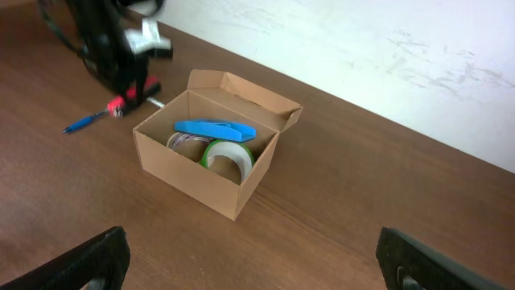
Which way is the white tape roll near (233, 150), left or right of the gripper jaws?
Answer: left
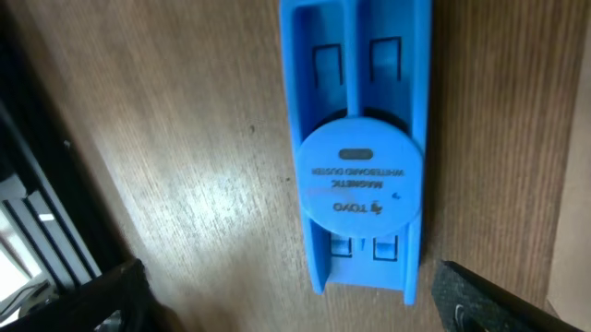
Which way is the blue plastic case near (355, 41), left or right of the gripper jaws?
Answer: right
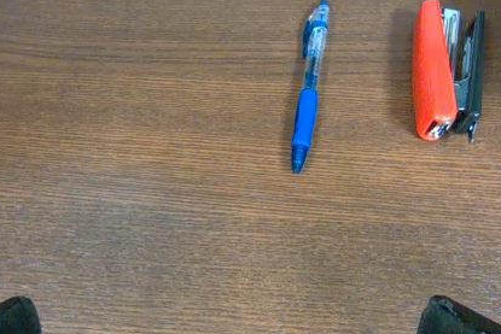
Which way is the orange stapler, left or right of the gripper jaws?
Answer: right
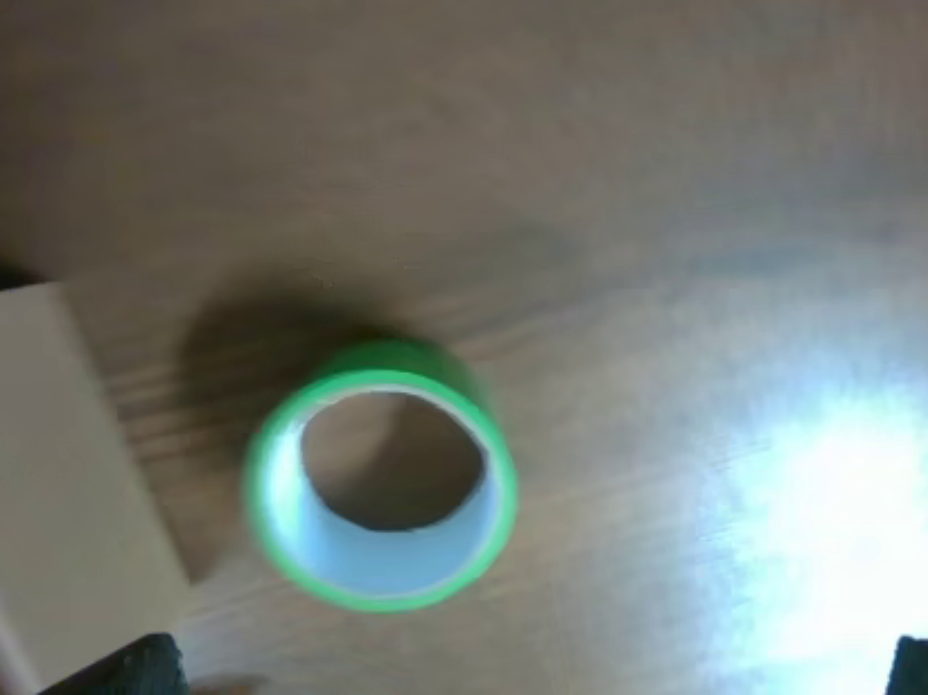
Which way is the green tape roll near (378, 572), left or right of the gripper jaws?
Answer: left
